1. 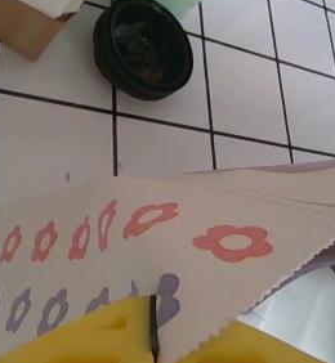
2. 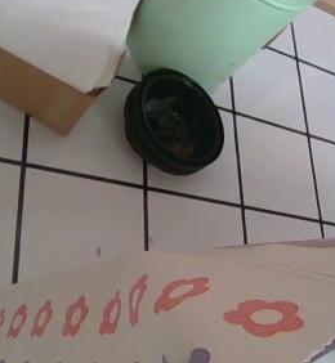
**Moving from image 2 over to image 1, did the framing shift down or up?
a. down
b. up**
a.

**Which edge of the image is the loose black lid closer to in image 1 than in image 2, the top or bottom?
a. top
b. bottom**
a.

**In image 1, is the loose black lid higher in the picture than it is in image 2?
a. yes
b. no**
a.

